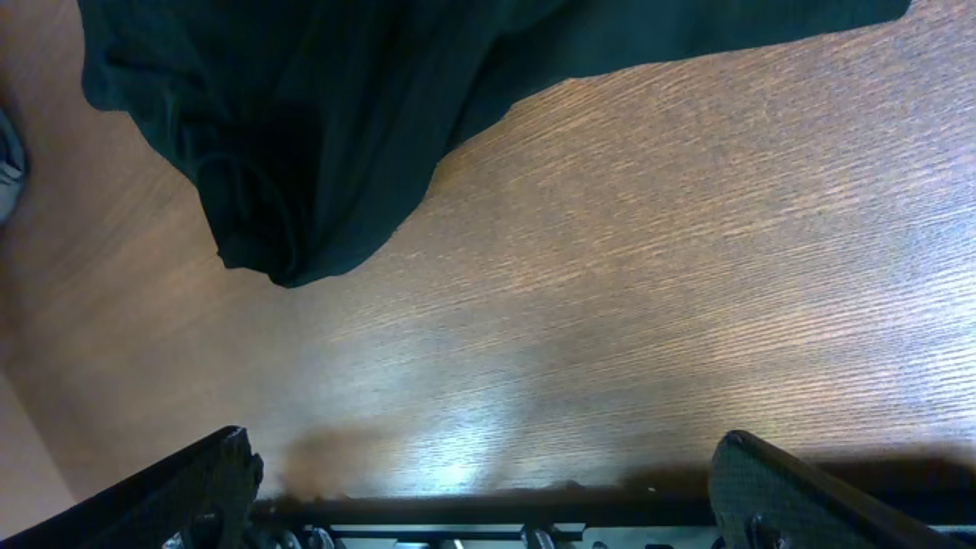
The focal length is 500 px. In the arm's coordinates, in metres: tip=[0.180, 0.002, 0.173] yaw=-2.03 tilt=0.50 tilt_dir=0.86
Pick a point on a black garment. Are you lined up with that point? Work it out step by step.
Black garment: at (307, 99)
Spot straight below the gripper: (655, 243)
Offset right in the image ≈ -0.218 m
Offset up in the image ≈ 0.071 m
Image right, in the arm's axes = (cos(yaw), sin(yaw)) = (cos(-2.03), sin(-2.03)) = (-0.443, -0.896)
Image up, in the arm's axes = (-sin(yaw), cos(yaw)) = (0.896, -0.443)
Move = offset right × image right + offset up × image up = -0.218 × (-0.443, -0.896) + 0.071 × (0.896, -0.443) = (0.160, 0.164) m
New position = tip + move = (0.180, 0.002) + (0.160, 0.164) = (0.340, 0.166) m
Length of the move = √(0.160² + 0.164²) = 0.229 m
Lined up (within 0.02 m)? 0.229 ≥ 0.02, so no
